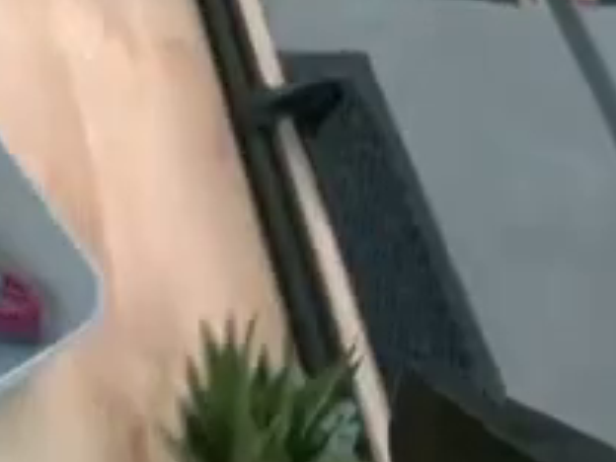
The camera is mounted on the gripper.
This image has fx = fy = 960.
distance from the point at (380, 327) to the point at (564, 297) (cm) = 134.1
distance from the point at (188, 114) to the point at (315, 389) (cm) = 23.4
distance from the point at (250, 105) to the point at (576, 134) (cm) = 160.4
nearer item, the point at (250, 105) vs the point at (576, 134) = point at (250, 105)
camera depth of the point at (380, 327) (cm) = 58.2
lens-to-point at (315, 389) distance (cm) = 40.1
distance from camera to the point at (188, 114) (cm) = 57.8
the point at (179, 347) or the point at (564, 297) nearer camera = point at (179, 347)
